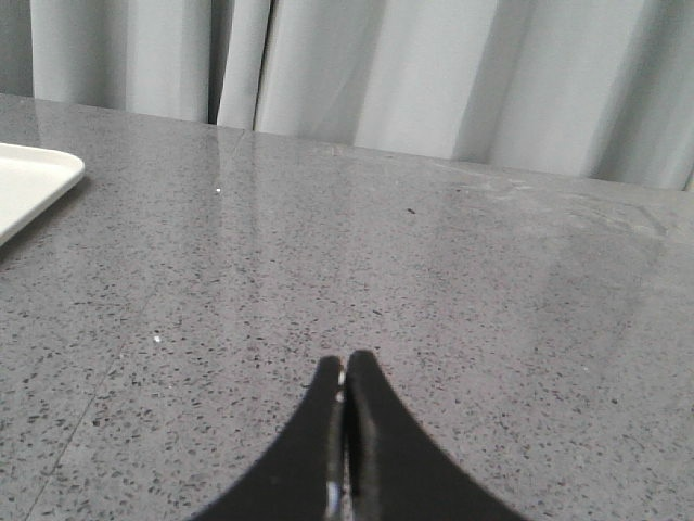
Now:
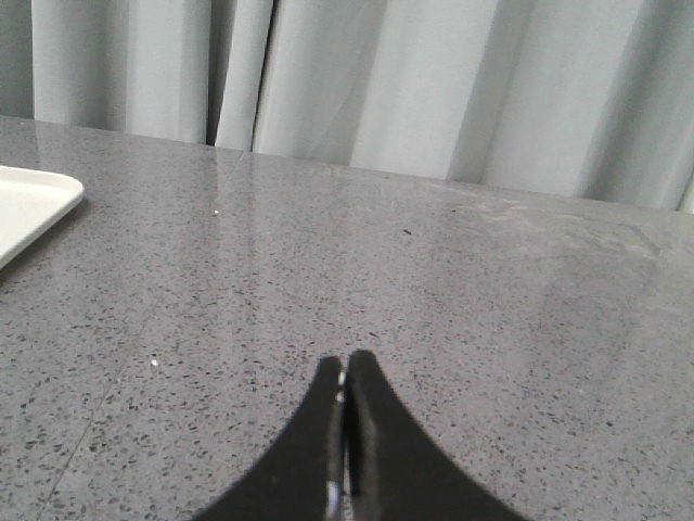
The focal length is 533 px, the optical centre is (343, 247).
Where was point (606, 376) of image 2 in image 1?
[611, 354]
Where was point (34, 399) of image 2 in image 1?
[36, 375]
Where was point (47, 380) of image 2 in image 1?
[49, 355]
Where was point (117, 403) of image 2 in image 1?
[120, 378]
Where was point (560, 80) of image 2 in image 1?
[567, 58]
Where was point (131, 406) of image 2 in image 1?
[134, 381]
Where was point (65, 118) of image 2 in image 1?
[65, 97]
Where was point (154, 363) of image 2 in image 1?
[157, 339]
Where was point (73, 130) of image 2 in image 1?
[73, 109]
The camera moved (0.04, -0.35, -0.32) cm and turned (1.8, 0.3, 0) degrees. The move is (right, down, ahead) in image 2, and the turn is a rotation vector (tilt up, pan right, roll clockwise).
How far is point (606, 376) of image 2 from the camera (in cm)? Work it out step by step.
In image 1: (611, 354)
Lens distortion: small
With the camera's turn undone = (611, 354) rotated by (-1.8, -0.3, 0) degrees = (609, 371)
Disparity in y = 371 − 376 = -5 px, too small to triangulate
Depth ≈ 30.4 cm
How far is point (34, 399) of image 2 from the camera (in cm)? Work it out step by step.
In image 1: (36, 375)
Lens distortion: small
With the camera's turn undone = (36, 375) rotated by (-1.8, -0.3, 0) degrees = (30, 393)
Disparity in y = 393 − 399 = -6 px, too small to triangulate
Depth ≈ 22.0 cm
